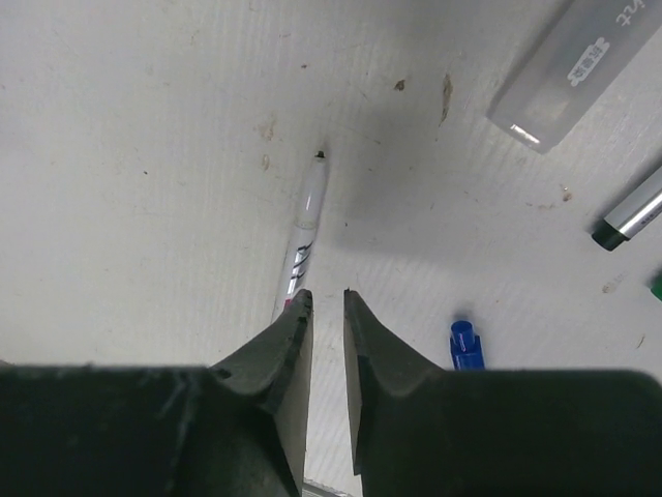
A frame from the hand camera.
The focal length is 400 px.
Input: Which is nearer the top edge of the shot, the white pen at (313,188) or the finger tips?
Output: The white pen at (313,188)
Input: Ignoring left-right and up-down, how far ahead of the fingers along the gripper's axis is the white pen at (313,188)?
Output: Approximately 41 millimetres
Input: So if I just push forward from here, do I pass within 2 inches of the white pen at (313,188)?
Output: Yes
